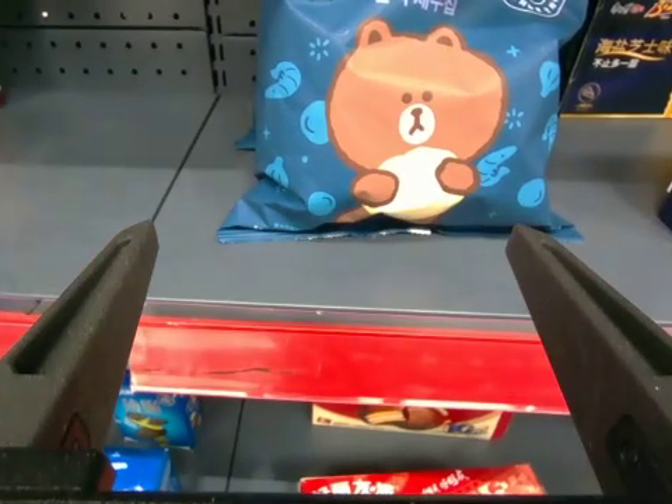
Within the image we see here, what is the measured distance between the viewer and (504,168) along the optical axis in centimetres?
25.3

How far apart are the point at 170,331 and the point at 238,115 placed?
0.823ft

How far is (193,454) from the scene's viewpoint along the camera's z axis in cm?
59.6

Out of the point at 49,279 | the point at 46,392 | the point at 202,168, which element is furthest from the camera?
the point at 202,168

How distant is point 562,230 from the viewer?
11.58 inches

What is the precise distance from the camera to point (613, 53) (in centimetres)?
40.7

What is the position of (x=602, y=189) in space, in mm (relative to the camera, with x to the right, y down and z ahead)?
(191, -45, 342)

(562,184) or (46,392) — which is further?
(562,184)

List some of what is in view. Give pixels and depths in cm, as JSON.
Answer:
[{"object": "blue bear bag", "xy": [409, 119], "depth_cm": 25.0}]

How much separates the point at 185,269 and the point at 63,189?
0.133 metres

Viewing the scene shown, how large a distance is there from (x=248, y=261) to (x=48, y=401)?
19.3 cm

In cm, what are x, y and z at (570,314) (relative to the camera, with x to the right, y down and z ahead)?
(4.8, 1.3, 9.8)

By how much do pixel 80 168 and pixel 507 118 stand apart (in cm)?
29.3

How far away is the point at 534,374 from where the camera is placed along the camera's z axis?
237mm

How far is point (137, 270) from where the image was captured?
105 mm

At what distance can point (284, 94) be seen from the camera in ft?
0.808

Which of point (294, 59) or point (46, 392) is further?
point (294, 59)

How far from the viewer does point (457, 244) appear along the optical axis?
0.282 m
